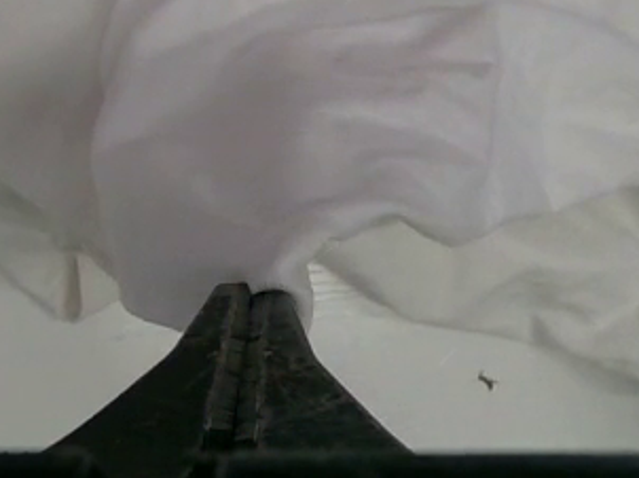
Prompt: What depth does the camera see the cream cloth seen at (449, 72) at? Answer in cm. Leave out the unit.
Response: 31.5

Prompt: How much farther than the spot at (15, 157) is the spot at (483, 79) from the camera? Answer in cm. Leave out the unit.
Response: 6.6

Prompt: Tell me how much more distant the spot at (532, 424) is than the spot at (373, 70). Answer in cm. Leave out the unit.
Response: 10.9

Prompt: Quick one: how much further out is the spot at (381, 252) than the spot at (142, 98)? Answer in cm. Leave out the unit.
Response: 9.9

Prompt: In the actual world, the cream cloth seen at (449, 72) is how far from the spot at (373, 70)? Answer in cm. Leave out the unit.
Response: 3.2

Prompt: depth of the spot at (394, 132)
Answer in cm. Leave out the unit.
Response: 30.8

